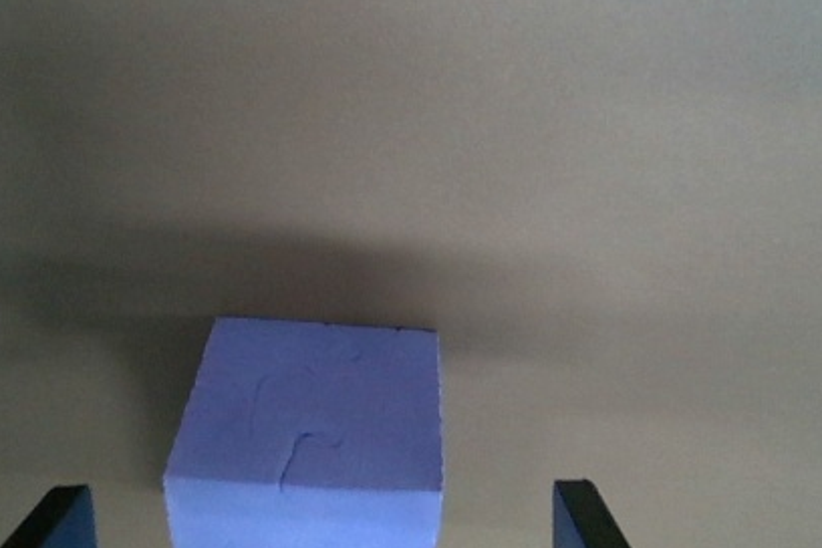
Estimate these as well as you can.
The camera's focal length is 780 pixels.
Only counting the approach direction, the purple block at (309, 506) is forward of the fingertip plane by 0.5 centimeters.
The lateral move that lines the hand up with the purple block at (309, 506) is 0.4 centimeters to the left.
